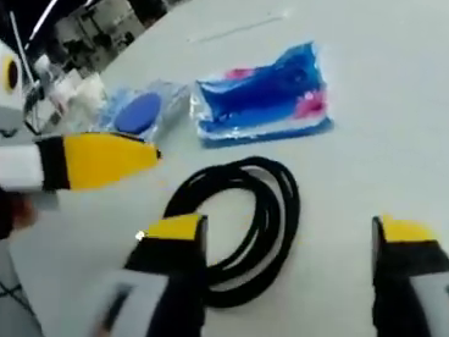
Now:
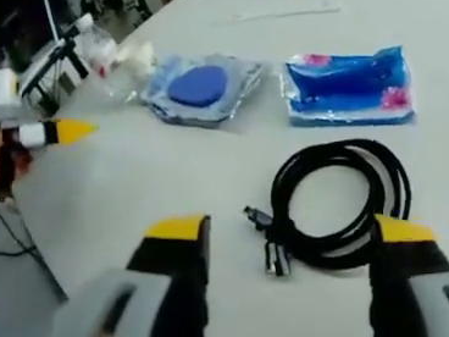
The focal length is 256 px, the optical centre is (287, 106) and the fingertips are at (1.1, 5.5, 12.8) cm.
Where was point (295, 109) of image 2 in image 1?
[205, 129]
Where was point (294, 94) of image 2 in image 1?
[205, 114]
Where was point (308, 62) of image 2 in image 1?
[228, 78]
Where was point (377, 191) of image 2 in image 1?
[262, 215]
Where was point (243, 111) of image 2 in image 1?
[166, 136]
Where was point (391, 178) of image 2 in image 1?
[283, 199]
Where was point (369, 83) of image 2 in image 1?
[281, 91]
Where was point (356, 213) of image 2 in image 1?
[238, 243]
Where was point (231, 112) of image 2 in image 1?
[148, 139]
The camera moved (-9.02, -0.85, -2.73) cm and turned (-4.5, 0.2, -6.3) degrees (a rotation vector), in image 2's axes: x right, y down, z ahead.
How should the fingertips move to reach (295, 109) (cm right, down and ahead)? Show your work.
Match in image 1: (205, 129)
Lens distortion: small
Without the rotation = (205, 129) rotated by (4.5, -0.2, 6.3) degrees = (203, 100)
Disparity in x = 203 - 295 = -92 px
Pixels from centre = 203 - 287 = -84 px
Depth = (focal length * move right - pixels from centre * move ahead) / disparity = (256 * (-9.02) - (-84) * (-2.73)) / (-92) = (-2309.12 - 229.32) / (-92) = -2538.44 / (-92) = 27.6 cm
Right of the camera = (x - centre x) * depth / focal length = (295 - 287) * 27.6 / 256 = 0.9 cm
Down from the camera = (y - centre y) * depth / focal length = (109 - 106) * 27.6 / 256 = 0.3 cm
Offset = (right, down, depth) - fingertips = (0.9, 0.3, 27.6) - (1.1, 5.5, 12.8) = (-0.2, -5.2, 14.8) cm
Is that point where the fingertips would close? no
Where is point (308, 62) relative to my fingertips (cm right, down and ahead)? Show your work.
Match in image 1: (228, 78)
Lens distortion: small
Without the rotation = (228, 78) rotated by (4.5, -0.2, 6.3) degrees = (231, 51)
Disparity in x = 231 - 308 = -77 px
Pixels from centre = 231 - 287 = -56 px
Depth = (focal length * move right - pixels from centre * move ahead) / disparity = (256 * (-9.02) - (-56) * (-2.73)) / (-77) = (-2309.12 - 152.88) / (-77) = -2462 / (-77) = 32.0 cm
Right of the camera = (x - centre x) * depth / focal length = (308 - 287) * 32.0 / 256 = 2.6 cm
Down from the camera = (y - centre y) * depth / focal length = (62 - 106) * 32.0 / 256 = -5.5 cm
Offset = (right, down, depth) - fingertips = (2.6, -5.5, 32.0) - (1.1, 5.5, 12.8) = (1.5, -11.0, 19.2) cm
Is that point where the fingertips would close? no
